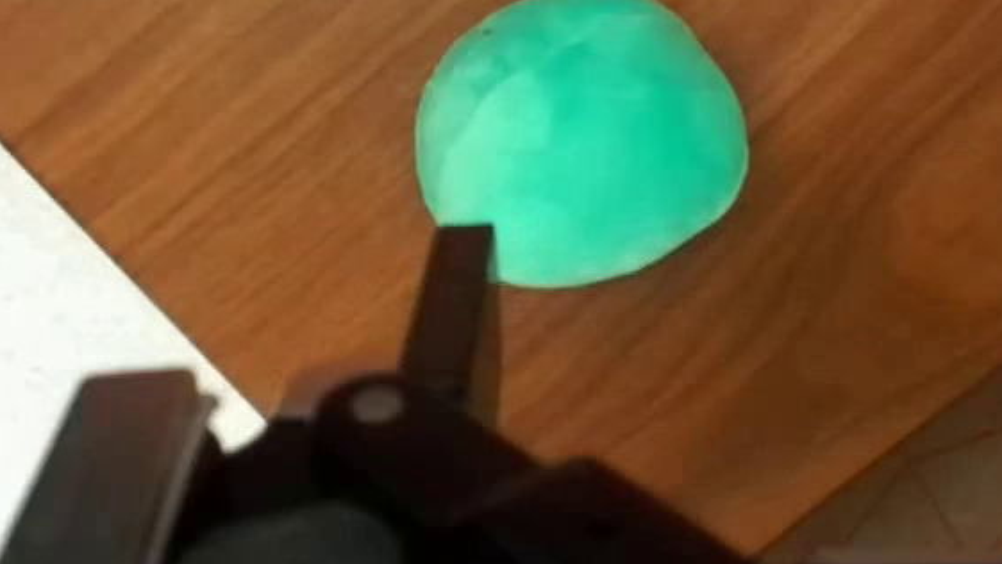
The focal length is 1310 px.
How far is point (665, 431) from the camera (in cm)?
32.7
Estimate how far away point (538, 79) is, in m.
0.254
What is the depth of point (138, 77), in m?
0.306
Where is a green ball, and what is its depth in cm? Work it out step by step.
Location: (581, 115)
Edges: (489, 19), (658, 258)
Apparent size = √((658 - 489)² + (258 - 19)²) = 293 px
Physical size ≈ 5.9 cm
Depth = focal length · physical size / apparent size = 1310 · 5.9 / 293 = 26.4 cm
